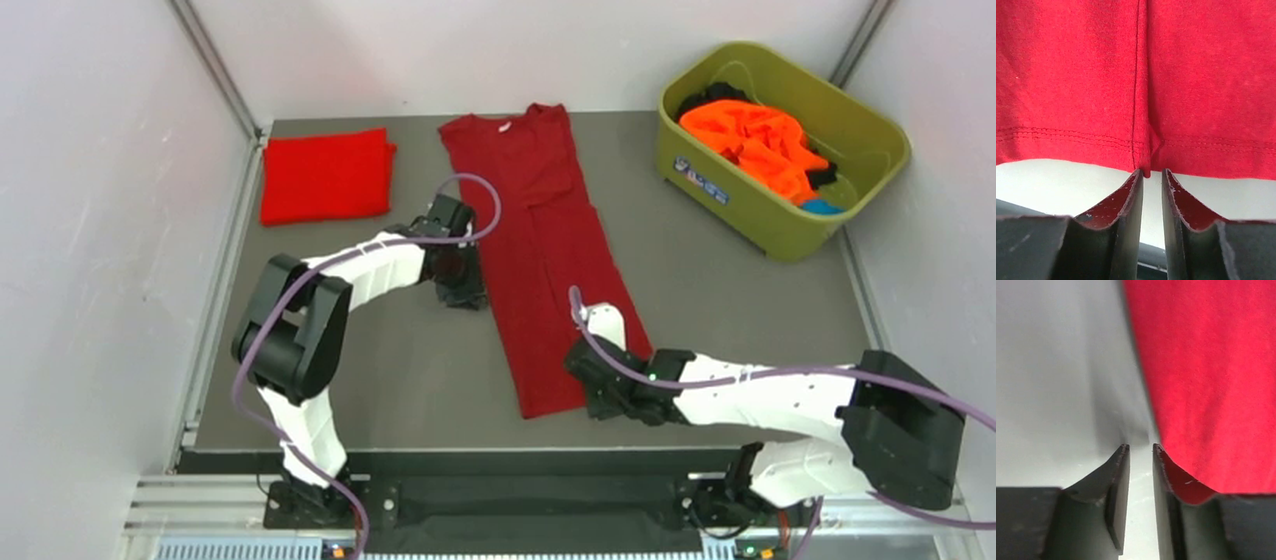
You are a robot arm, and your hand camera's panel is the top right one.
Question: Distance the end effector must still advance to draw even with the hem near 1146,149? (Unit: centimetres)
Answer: 1.0

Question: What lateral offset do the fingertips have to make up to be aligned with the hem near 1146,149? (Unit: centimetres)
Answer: 0.3 left

